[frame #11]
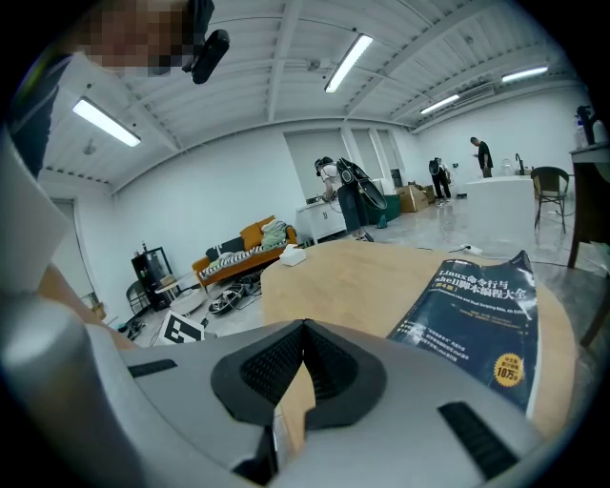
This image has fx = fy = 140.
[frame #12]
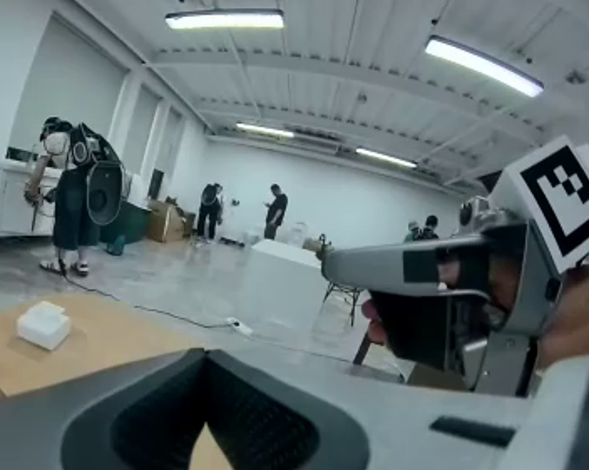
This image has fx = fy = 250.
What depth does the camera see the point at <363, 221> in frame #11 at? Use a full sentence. From the lens, the point at <363, 221> in frame #11 is about 5.9 feet away.
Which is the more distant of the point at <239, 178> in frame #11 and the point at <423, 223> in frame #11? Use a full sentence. Comparing how far the point at <239, 178> in frame #11 and the point at <423, 223> in frame #11 are from the camera, the farther is the point at <239, 178> in frame #11.
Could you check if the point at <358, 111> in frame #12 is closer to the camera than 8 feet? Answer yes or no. no
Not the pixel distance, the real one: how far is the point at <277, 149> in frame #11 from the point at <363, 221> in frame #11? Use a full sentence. The point at <277, 149> in frame #11 and the point at <363, 221> in frame #11 sit about 7.3 feet from each other.
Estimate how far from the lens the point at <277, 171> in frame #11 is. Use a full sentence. Measured from the camera, the point at <277, 171> in frame #11 is 8.6 feet away.
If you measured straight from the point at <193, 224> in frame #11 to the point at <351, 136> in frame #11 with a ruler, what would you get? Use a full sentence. The real-world distance between the point at <193, 224> in frame #11 and the point at <351, 136> in frame #11 is approximately 13.3 feet.
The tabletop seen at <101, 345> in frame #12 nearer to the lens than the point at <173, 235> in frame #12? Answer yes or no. yes
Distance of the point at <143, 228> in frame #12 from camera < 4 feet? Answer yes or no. no
